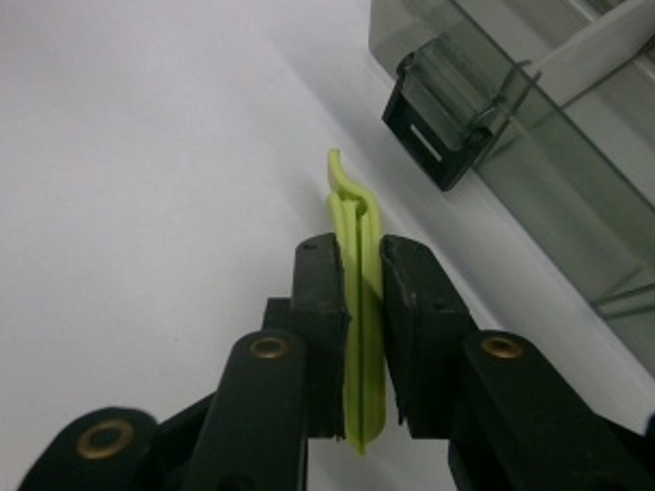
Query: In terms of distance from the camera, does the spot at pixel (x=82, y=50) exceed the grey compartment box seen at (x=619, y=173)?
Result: Yes.
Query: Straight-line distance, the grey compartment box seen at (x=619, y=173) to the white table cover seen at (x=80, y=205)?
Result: Approx. 12.8cm.
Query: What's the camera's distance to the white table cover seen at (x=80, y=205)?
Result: Approx. 12.8cm.
